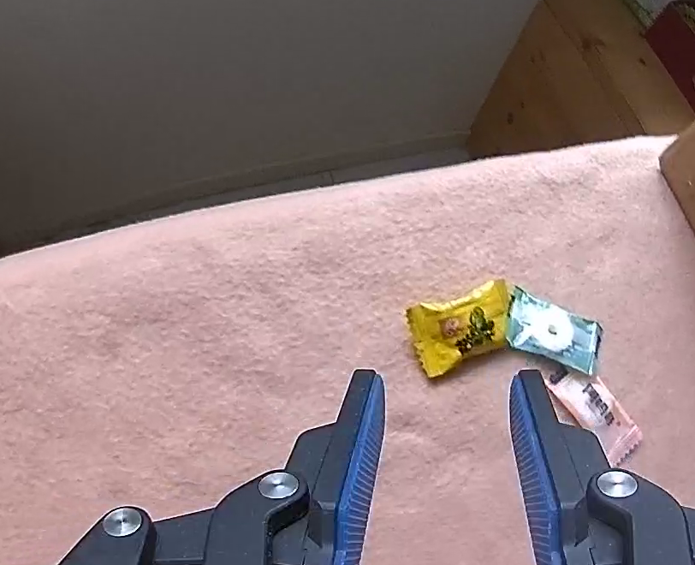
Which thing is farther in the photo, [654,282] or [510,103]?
[510,103]

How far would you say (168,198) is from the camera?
91.9 cm

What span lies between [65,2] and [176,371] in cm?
52.2

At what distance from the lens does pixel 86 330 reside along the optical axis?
0.186m

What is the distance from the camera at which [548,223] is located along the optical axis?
228 mm

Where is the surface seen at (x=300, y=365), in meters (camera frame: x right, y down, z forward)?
(-0.018, 0.031, 0.193)

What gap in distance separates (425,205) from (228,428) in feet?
0.400

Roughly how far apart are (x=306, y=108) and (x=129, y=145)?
29.4 centimetres

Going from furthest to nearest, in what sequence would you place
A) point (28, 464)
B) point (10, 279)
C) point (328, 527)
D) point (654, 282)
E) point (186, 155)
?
point (186, 155) > point (654, 282) > point (10, 279) > point (28, 464) > point (328, 527)

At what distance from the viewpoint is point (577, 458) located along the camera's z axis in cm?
8.4

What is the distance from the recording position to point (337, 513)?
0.078m

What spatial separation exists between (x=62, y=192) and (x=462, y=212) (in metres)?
0.793

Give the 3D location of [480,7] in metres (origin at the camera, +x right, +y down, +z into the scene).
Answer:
(0.188, -0.415, 0.698)

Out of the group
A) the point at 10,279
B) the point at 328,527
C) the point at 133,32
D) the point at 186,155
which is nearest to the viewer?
the point at 328,527

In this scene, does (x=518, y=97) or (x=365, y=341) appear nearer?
(x=365, y=341)

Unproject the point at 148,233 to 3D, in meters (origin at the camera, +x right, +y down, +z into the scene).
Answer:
(-0.083, -0.019, 0.206)

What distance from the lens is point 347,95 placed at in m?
0.826

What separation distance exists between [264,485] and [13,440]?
146 mm

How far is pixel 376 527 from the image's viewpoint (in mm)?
176

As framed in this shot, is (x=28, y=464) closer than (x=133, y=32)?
Yes

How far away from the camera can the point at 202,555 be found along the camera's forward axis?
0.074m

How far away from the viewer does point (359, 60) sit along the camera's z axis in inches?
29.48

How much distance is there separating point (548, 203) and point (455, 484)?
13.4 centimetres
